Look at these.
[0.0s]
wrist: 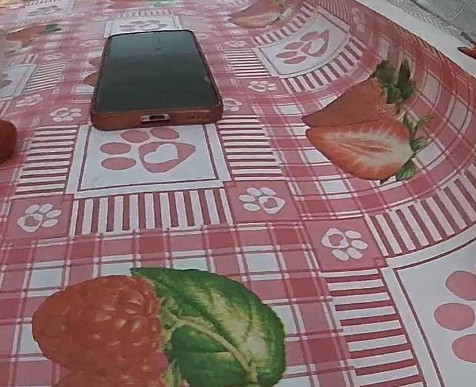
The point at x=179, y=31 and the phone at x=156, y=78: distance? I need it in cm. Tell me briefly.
~10.9cm
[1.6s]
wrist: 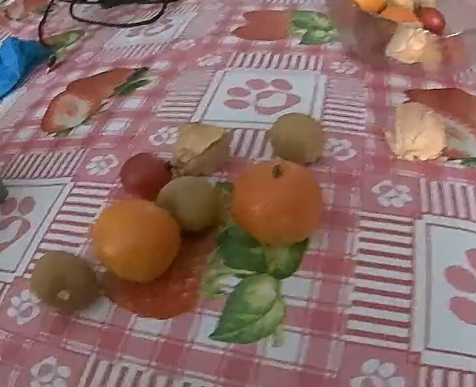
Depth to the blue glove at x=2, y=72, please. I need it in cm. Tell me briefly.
Depth: 35.0cm.
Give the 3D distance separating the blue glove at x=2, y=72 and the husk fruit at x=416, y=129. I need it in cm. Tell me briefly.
Just about 36.6cm.
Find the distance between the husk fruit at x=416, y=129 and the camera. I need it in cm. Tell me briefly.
It's roughly 19.2cm from the lens.
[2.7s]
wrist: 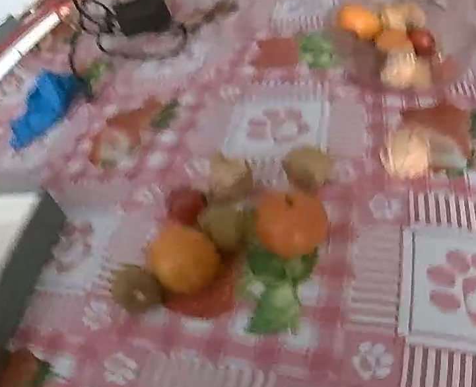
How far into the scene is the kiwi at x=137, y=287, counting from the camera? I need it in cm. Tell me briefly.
20.3cm or so.
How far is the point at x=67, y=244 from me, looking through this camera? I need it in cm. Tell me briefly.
26.7cm.
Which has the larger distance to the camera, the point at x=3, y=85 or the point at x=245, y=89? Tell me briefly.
The point at x=3, y=85 is more distant.
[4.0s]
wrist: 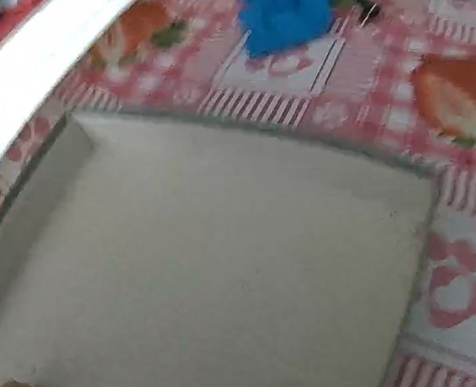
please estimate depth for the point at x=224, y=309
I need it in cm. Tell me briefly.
I'd say 16.9cm.
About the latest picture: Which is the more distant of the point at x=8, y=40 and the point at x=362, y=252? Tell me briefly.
The point at x=8, y=40 lies farther out.
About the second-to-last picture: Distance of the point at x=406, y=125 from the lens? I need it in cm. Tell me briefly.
I'd estimate 27.6cm.
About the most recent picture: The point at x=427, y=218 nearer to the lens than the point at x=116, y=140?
yes
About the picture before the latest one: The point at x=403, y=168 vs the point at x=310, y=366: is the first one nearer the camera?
no
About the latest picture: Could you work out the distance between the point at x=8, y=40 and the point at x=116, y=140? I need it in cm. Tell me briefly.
Close to 138.9cm.
